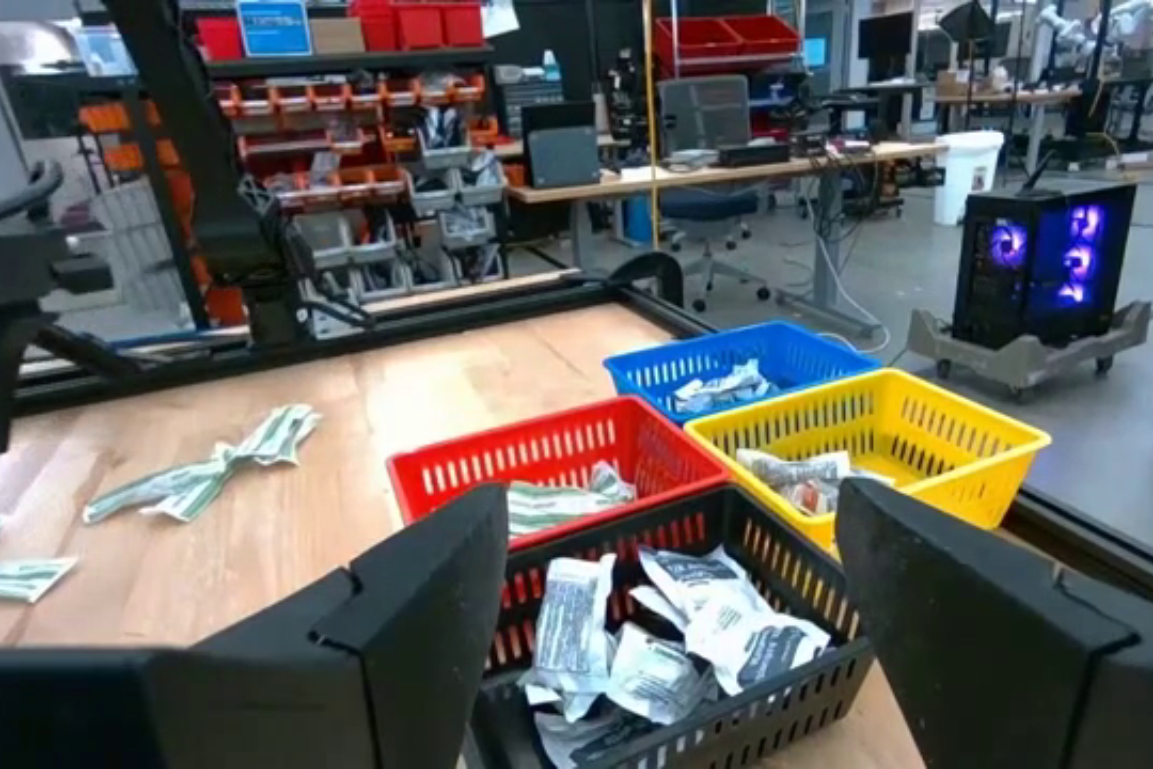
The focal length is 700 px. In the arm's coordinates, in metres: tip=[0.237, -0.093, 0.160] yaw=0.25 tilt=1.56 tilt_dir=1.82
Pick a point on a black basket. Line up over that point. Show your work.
Black basket: at (750, 725)
Going straight down, the gripper lands: below the image
Gap right in the image ≈ 0.029 m
Gap up in the image ≈ 0.085 m
Image right, in the arm's axes = (cos(yaw), sin(yaw)) = (cos(0.25), sin(0.25)) = (0.969, 0.247)
Image up, in the arm's axes = (-sin(yaw), cos(yaw)) = (-0.247, 0.969)
Move = gap right × image right + gap up × image up = 0.029 × (0.969, 0.247) + 0.085 × (-0.247, 0.969) = (0.007, 0.090) m
Goal = tip + move = (0.237, -0.093) + (0.007, 0.090) = (0.244, -0.003) m
Length of the move = √(0.007² + 0.090²) = 0.090 m
Lined up already (within 0.02 m)? 0.090 ≥ 0.02, so no
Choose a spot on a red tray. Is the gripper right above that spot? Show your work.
Red tray: at (545, 449)
Going straight down, the gripper lands: below the image
Gap right in the image ≈ -0.054 m
Gap up in the image ≈ 0.273 m
Image right, in the arm's axes = (cos(yaw), sin(yaw)) = (cos(0.25), sin(0.25)) = (0.969, 0.247)
Image up, in the arm's axes = (-sin(yaw), cos(yaw)) = (-0.247, 0.969)
Move = gap right × image right + gap up × image up = -0.054 × (0.969, 0.247) + 0.273 × (-0.247, 0.969) = (-0.120, 0.251) m
Goal = tip + move = (0.237, -0.093) + (-0.120, 0.251) = (0.117, 0.158) m
Length of the move = √((-0.120)² + 0.251²) = 0.278 m
Lined up (within 0.02 m)? 0.278 ≥ 0.02, so no
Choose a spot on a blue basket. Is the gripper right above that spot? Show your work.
Blue basket: at (801, 362)
Going straight down, the gripper lands: below the image
Gap right in the image ≈ 0.124 m
Gap up in the image ≈ 0.381 m
Image right, in the arm's axes = (cos(yaw), sin(yaw)) = (cos(0.25), sin(0.25)) = (0.969, 0.247)
Image up, in the arm's axes = (-sin(yaw), cos(yaw)) = (-0.247, 0.969)
Move = gap right × image right + gap up × image up = 0.124 × (0.969, 0.247) + 0.381 × (-0.247, 0.969) = (0.026, 0.400) m
Goal = tip + move = (0.237, -0.093) + (0.026, 0.400) = (0.263, 0.307) m
Length of the move = √(0.026² + 0.400²) = 0.401 m
Lined up (within 0.02 m)? 0.401 ≥ 0.02, so no
